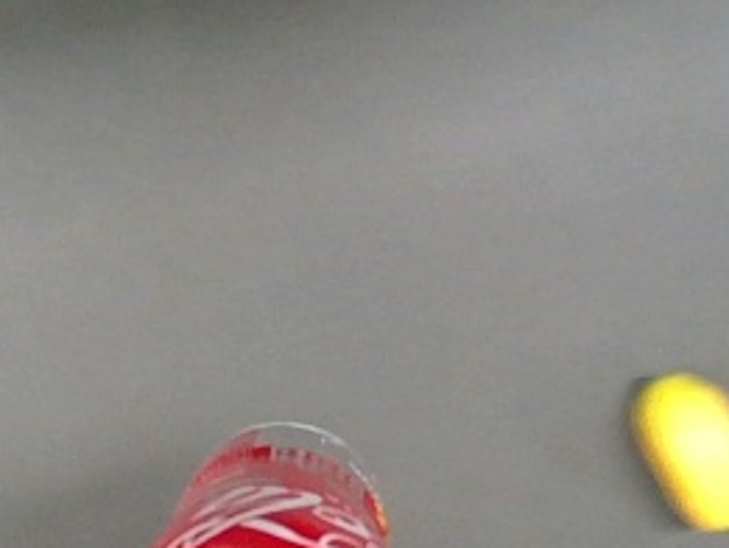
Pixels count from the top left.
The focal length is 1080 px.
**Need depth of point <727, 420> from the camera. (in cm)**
About 53.0 cm from the camera.

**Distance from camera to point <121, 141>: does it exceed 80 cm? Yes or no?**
No

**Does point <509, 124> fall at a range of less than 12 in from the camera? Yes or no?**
No

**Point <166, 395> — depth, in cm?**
I'd estimate 56.8 cm.

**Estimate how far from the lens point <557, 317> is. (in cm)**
Maybe 56.8 cm.

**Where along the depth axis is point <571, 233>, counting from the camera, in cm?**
Looks like 56.3 cm.

